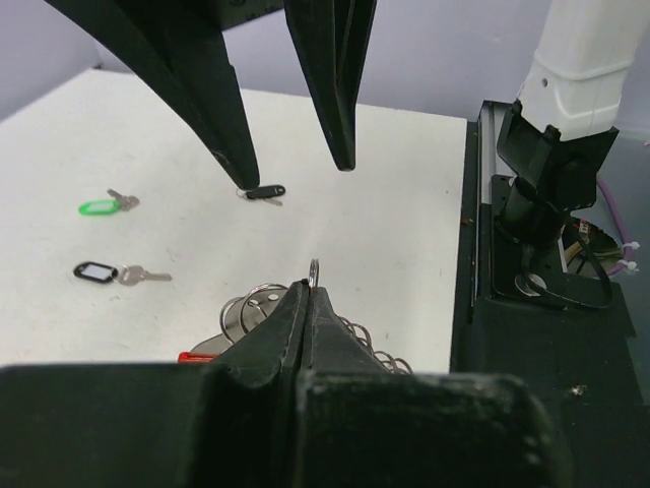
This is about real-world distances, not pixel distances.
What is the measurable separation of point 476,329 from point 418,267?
8.5cm

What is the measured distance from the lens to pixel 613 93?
0.30m

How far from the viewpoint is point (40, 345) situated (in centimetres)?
35.4

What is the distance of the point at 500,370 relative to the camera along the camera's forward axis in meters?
0.34

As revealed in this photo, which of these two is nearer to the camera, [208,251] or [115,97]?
[208,251]

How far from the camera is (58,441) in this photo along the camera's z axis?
30 millimetres

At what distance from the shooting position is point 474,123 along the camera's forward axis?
0.64 metres

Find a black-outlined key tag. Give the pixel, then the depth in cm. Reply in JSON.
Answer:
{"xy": [95, 272], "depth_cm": 40.7}

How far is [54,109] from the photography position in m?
0.65

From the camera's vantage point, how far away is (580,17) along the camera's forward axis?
26.8 centimetres

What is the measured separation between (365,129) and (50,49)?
0.57 meters

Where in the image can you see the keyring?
[251, 302]

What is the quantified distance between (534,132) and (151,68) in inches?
12.29

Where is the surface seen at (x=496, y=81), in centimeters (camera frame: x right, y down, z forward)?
(27.5, -26.5, 62.9)

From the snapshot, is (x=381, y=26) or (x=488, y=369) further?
(x=381, y=26)

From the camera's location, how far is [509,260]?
413mm

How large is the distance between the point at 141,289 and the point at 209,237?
0.299ft

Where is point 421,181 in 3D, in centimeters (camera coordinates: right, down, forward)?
(12.8, -8.7, 51.8)

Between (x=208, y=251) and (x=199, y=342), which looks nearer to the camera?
(x=199, y=342)
